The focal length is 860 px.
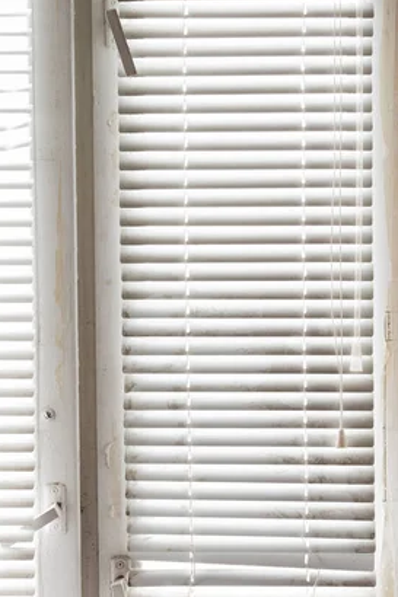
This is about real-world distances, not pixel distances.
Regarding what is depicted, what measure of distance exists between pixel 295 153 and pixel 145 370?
1.28 ft

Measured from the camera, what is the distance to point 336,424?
49.7 inches

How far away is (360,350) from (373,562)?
1.04 ft

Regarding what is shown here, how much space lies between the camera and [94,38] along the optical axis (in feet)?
4.30

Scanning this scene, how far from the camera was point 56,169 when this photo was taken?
4.20ft

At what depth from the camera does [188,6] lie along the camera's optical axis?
1282mm

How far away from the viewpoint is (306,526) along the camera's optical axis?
4.10ft

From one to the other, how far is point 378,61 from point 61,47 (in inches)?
18.3

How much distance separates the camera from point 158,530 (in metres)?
1.27

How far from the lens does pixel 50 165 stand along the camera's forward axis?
128 cm

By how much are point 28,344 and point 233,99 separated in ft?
1.56

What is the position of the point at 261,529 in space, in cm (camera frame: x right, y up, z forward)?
(9, -34, 125)

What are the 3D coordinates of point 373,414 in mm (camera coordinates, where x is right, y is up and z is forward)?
(260, -172, 1266)

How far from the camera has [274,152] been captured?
50.5 inches

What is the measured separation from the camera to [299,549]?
1.25m

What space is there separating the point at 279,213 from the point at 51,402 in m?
0.44

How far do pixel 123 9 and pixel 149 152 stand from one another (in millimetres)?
212

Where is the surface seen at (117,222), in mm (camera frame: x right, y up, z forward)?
(-122, 114, 1296)
